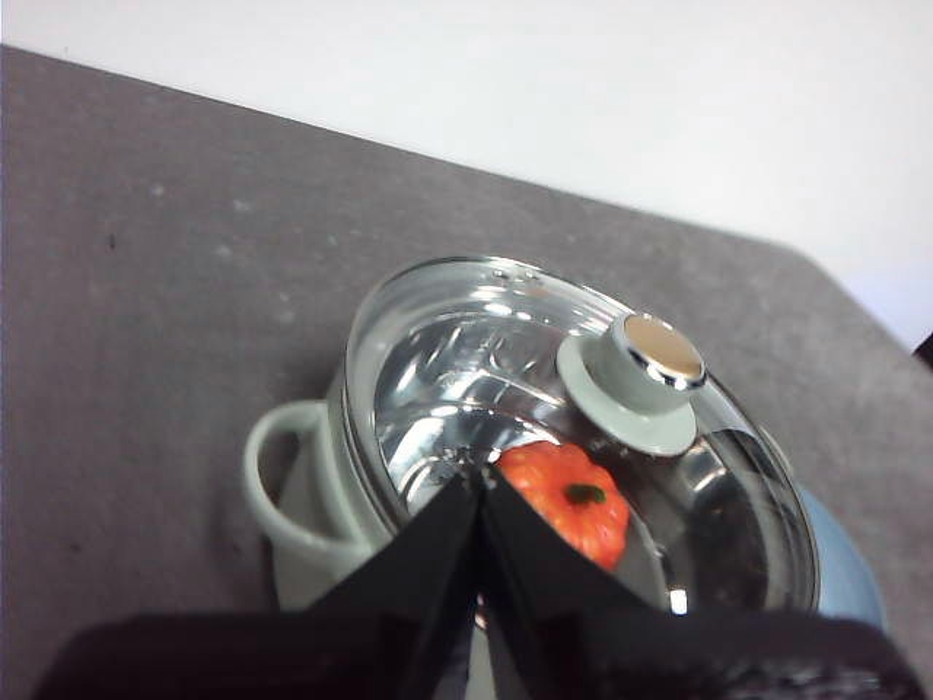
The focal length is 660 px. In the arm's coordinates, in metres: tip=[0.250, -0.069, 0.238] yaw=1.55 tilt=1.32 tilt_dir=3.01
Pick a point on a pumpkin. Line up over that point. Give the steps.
Pumpkin: pixel (567, 500)
Spot straight below the gripper: below the image
Error right in the image ≈ 0.095 m
Error up in the image ≈ 0.122 m
Image right, in the arm's axes = (cos(yaw), sin(yaw)) = (cos(1.55), sin(1.55)) = (0.021, 1.000)
Image up, in the arm's axes = (-sin(yaw), cos(yaw)) = (-1.000, 0.021)
Move = error right × image right + error up × image up = 0.095 × (0.021, 1.000) + 0.122 × (-1.000, 0.021) = (-0.120, 0.098) m
Goal = tip + move = (0.250, -0.069) + (-0.120, 0.098) = (0.130, 0.029) m
Length of the move = √((-0.120)² + 0.098²) = 0.155 m
Lined up before the move (within 0.02 m)? 0.155 ≥ 0.02, so no
